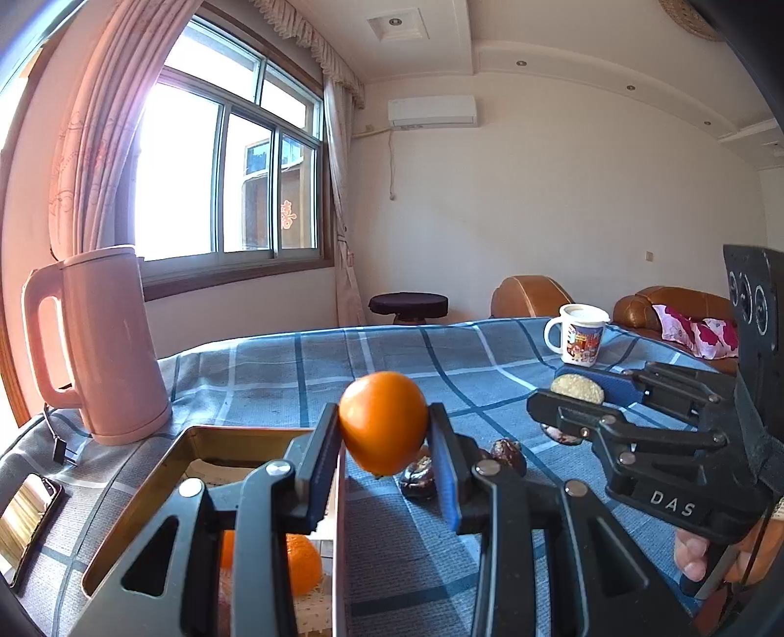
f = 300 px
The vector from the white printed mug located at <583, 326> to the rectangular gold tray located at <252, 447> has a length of 0.510 m.
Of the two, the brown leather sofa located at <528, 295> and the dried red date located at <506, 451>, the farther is the brown leather sofa.
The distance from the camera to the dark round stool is 2.125 m.
